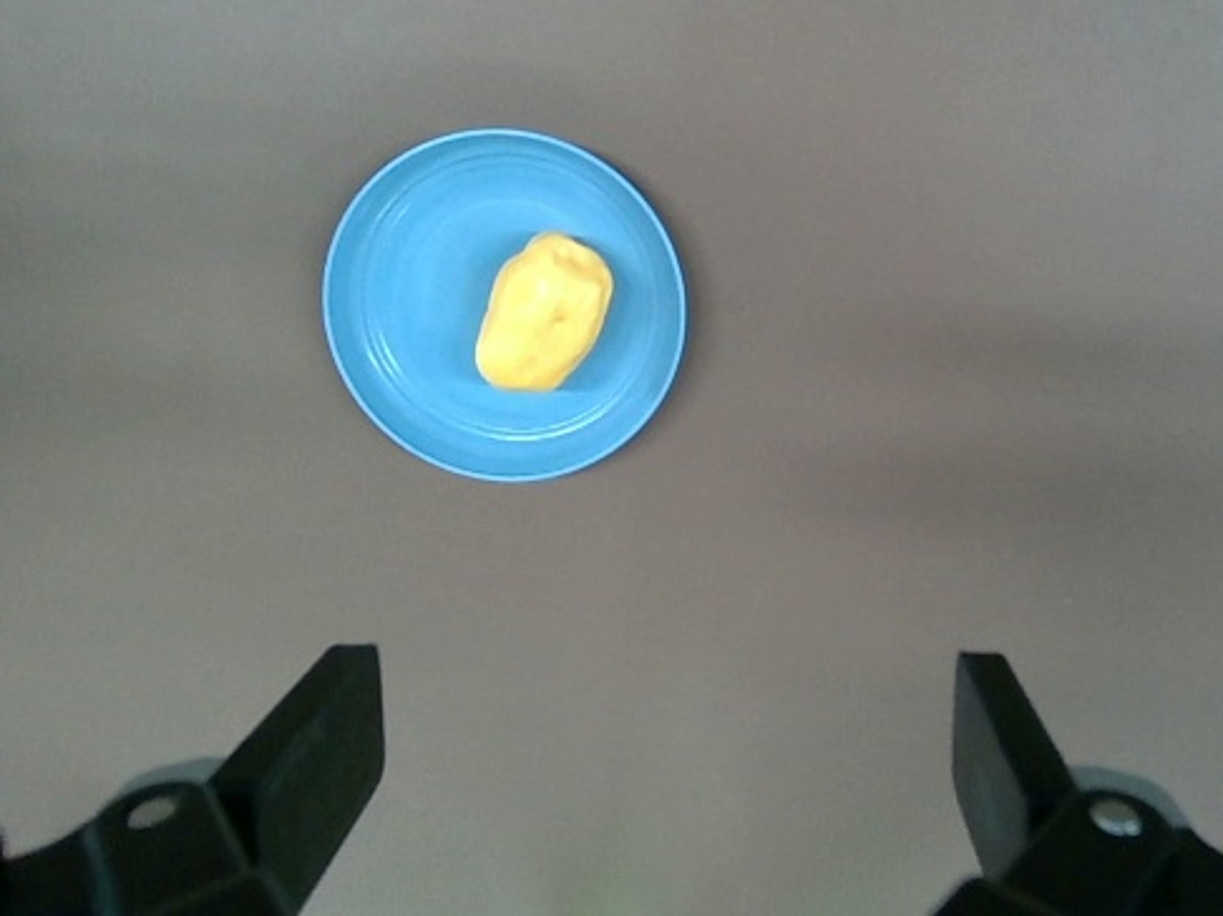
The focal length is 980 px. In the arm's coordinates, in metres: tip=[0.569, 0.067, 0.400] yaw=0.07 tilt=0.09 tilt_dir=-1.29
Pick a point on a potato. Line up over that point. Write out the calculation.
Potato: pixel (544, 315)
Going straight down, the gripper lands at: (702, 281)
Error right in the picture ≈ -0.081 m
Error up in the picture ≈ -0.007 m
Picture right, in the arm's axes = (cos(yaw), sin(yaw)) = (cos(0.07), sin(0.07)) = (0.998, 0.070)
Picture up, in the arm's axes = (-sin(yaw), cos(yaw)) = (-0.070, 0.998)
Move = error right × picture right + error up × picture up = -0.081 × (0.998, 0.070) + (-0.007) × (-0.070, 0.998) = (-0.080, -0.013) m
Target = tip + move = (0.569, 0.067) + (-0.080, -0.013) = (0.489, 0.054) m
Length of the move = √((-0.080)² + (-0.013)²) = 0.081 m
Lined up before the move (within 0.02 m)? 0.081 ≥ 0.02, so no
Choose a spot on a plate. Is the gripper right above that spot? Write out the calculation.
Plate: pixel (408, 335)
Going straight down, the gripper lands at: (702, 281)
Error right in the picture ≈ -0.167 m
Error up in the picture ≈ -0.028 m
Picture right, in the arm's axes = (cos(yaw), sin(yaw)) = (cos(0.07), sin(0.07)) = (0.998, 0.070)
Picture up, in the arm's axes = (-sin(yaw), cos(yaw)) = (-0.070, 0.998)
Move = error right × picture right + error up × picture up = -0.167 × (0.998, 0.070) + (-0.028) × (-0.070, 0.998) = (-0.165, -0.040) m
Target = tip + move = (0.569, 0.067) + (-0.165, -0.040) = (0.404, 0.027) m
Length of the move = √((-0.165)² + (-0.040)²) = 0.170 m
Lined up (within 0.02 m)? 0.170 ≥ 0.02, so no
